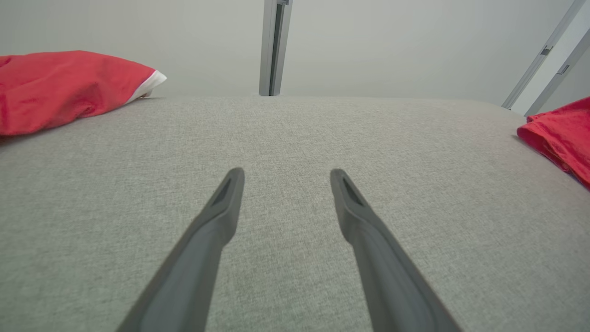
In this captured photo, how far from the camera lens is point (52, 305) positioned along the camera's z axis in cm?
10.7

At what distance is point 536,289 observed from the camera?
15.1cm

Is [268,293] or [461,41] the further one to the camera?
[461,41]

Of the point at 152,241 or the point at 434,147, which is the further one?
the point at 434,147

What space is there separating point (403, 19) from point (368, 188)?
0.645m

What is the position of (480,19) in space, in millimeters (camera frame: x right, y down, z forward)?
(589, -446, 681)

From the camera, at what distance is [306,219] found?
0.549ft

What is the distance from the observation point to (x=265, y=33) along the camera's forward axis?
22.12 inches

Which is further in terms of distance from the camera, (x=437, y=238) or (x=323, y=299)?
(x=437, y=238)

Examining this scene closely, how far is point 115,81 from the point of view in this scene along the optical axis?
270 millimetres

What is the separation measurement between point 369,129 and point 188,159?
0.216 metres

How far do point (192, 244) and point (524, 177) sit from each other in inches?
14.09

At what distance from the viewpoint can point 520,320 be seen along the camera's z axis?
13.4cm

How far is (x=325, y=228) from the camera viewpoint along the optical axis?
0.164 meters

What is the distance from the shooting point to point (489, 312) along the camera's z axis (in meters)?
0.136

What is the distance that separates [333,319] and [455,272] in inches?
3.73

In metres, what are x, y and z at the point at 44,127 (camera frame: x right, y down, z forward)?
(-0.248, -0.032, 0.211)
